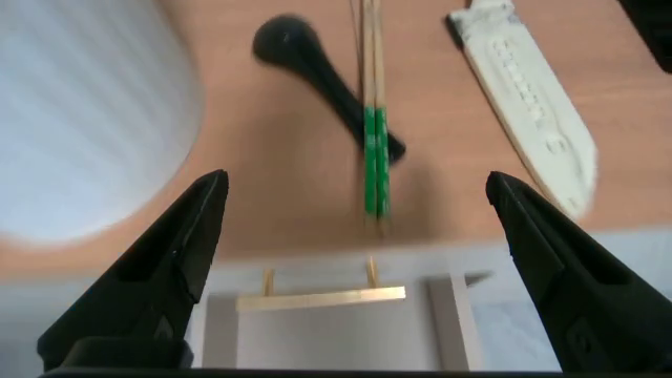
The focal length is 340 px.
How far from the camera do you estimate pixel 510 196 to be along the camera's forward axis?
10.6cm

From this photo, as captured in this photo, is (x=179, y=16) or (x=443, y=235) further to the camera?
(x=179, y=16)

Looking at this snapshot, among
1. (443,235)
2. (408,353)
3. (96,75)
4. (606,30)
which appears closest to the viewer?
(96,75)

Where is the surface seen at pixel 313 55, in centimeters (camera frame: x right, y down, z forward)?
(-1.5, -9.5, 24.6)

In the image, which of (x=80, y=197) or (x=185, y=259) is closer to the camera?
(x=185, y=259)

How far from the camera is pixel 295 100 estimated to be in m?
0.26

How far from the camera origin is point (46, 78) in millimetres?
134

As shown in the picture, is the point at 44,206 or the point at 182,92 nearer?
the point at 44,206

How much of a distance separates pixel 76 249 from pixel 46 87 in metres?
0.11

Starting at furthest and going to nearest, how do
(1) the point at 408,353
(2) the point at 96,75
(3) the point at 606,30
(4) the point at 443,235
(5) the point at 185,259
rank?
(1) the point at 408,353
(3) the point at 606,30
(4) the point at 443,235
(2) the point at 96,75
(5) the point at 185,259

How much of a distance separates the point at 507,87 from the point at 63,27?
0.24m

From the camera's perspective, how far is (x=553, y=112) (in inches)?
8.42

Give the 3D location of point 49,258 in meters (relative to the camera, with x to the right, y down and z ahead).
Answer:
(-0.170, 0.043, 0.205)

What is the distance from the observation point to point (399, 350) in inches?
21.16

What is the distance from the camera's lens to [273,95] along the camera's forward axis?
257 mm

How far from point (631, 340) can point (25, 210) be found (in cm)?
22.4

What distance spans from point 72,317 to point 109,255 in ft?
0.54

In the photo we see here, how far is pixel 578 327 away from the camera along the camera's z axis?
0.08 m

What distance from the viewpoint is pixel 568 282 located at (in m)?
0.08

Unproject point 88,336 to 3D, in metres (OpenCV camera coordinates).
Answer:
(-0.045, 0.028, 0.063)

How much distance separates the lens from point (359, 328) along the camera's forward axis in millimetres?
556

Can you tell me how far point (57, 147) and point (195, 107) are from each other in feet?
0.30

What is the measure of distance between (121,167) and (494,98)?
22.9 cm
